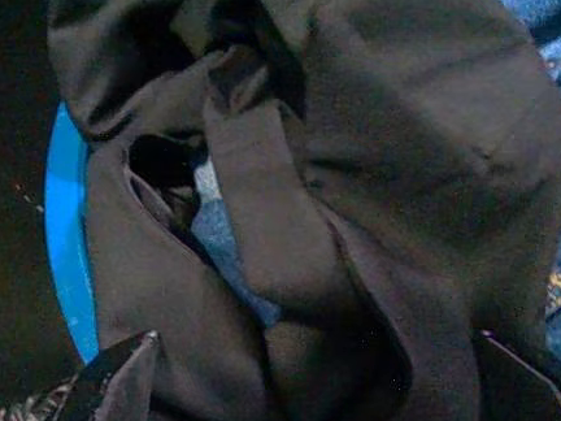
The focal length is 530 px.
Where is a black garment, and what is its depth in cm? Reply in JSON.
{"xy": [378, 117], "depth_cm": 10.3}
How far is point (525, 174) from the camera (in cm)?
9.8
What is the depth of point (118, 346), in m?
0.109
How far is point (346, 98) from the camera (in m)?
0.106
